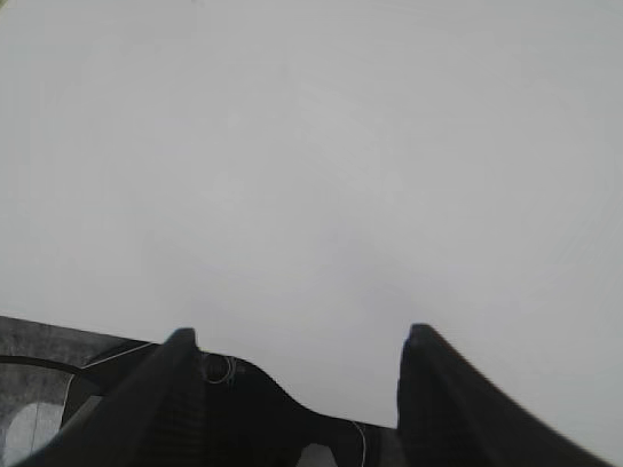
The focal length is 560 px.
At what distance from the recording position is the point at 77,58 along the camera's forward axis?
1.297 ft

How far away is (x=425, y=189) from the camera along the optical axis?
358 mm

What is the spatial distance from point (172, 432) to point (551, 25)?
1.172ft

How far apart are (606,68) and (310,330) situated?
0.25 m

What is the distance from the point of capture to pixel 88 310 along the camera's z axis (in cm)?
37.8

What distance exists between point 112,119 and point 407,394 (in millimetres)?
336

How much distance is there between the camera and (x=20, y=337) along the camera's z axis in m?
1.17

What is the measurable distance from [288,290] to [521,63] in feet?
0.68

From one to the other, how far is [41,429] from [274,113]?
3.653ft

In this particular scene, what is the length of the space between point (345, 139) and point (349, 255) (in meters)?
0.08

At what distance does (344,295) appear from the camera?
0.36 m

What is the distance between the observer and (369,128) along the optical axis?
36.6 cm

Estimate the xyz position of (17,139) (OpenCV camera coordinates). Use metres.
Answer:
(-0.207, -0.067, 0.395)

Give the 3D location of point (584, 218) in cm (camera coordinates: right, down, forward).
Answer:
(16.5, -0.9, 34.5)

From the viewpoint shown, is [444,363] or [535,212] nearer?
[444,363]

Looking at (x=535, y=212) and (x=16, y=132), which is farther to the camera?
(x=16, y=132)

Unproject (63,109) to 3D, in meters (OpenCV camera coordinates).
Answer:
(-0.174, -0.087, 0.393)

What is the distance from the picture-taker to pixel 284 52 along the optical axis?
1.239 ft

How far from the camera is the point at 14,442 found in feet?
3.97

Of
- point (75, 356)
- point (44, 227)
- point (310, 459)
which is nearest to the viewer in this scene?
point (44, 227)

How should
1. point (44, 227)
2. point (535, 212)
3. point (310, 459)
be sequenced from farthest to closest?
point (310, 459), point (44, 227), point (535, 212)

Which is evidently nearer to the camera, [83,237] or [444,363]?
[444,363]

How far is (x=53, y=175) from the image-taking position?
0.39 meters
